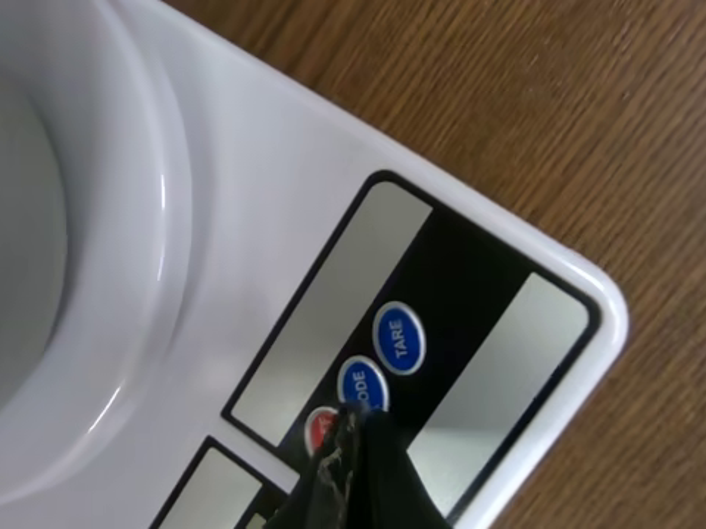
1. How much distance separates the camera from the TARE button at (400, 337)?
10.1 cm
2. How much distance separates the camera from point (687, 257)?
10.0 cm
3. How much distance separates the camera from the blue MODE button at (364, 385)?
10.3 cm
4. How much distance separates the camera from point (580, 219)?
10.8 cm
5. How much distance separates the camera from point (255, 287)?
10.9 cm
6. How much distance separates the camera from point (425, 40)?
12.1 cm
